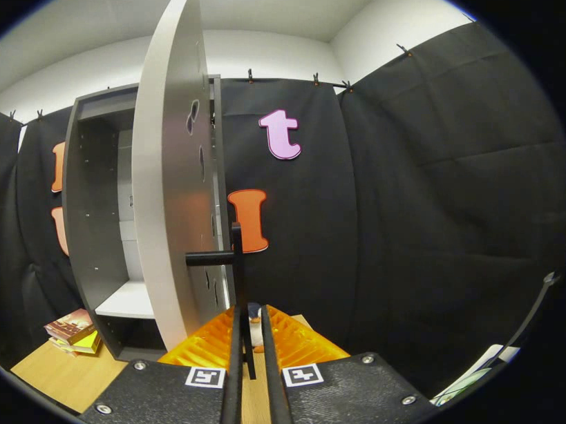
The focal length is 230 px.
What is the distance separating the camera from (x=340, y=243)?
0.898 meters

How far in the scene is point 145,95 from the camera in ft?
0.297

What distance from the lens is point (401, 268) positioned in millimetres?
767

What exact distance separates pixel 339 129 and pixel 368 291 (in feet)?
2.671

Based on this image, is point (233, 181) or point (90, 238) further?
point (233, 181)

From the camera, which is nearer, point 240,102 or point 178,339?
point 178,339

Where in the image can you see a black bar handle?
(237,259)

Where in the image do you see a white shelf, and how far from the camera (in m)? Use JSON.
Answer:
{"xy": [126, 300], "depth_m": 0.425}

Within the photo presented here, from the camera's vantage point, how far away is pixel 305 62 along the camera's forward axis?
3.476 feet

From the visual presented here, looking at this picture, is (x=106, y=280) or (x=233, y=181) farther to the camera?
(x=233, y=181)

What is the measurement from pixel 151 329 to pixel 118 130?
76.7 centimetres

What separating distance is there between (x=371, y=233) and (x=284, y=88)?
0.798 meters

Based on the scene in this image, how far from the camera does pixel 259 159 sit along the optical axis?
0.824 metres

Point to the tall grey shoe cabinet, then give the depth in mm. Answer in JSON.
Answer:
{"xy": [95, 219], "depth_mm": 422}

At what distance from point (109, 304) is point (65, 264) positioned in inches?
21.14

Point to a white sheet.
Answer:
(468,376)

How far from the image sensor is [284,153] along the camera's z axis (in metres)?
0.848

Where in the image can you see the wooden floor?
[68,373]

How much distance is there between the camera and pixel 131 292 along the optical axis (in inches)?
18.94

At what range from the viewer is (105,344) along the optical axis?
1.132ft

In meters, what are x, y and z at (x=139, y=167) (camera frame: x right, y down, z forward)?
(-0.069, -0.026, 0.094)

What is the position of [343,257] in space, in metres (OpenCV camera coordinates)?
(0.257, 0.216, 0.903)
